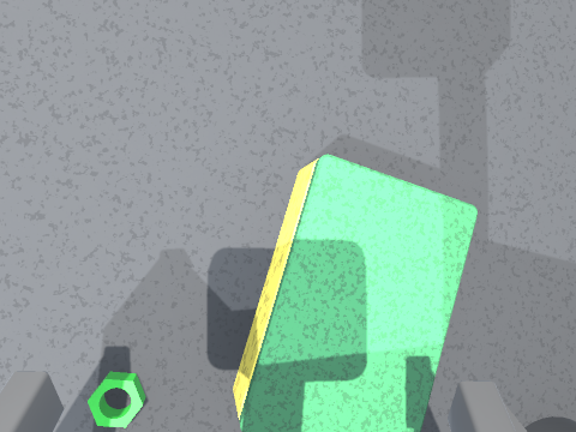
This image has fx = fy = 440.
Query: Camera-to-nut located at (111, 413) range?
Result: 15.6 centimetres
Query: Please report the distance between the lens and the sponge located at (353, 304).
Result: 14.3 centimetres
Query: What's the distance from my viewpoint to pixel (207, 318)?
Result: 16.8 centimetres
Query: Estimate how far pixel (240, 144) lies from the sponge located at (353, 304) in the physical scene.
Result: 7.6 centimetres
